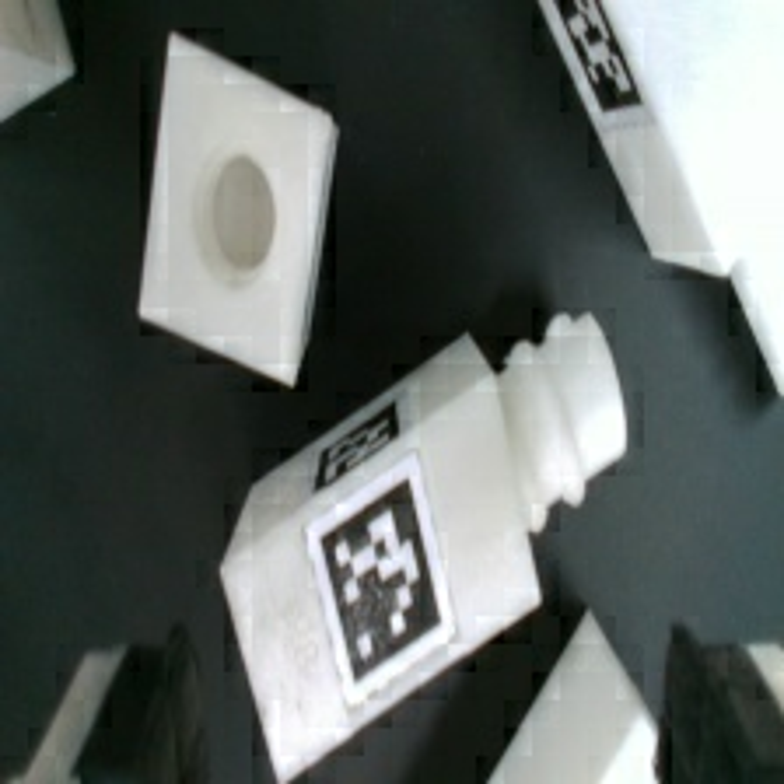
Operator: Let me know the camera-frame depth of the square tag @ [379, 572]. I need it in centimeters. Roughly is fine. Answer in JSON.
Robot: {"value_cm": 12}
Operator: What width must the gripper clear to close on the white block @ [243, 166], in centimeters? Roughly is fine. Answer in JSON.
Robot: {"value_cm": 3}
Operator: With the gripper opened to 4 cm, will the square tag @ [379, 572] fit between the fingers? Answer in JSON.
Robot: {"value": true}
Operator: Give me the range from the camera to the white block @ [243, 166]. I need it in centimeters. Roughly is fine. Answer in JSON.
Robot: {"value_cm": 11}
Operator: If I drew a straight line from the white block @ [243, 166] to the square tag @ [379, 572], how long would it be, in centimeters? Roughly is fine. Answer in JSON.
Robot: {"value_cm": 6}
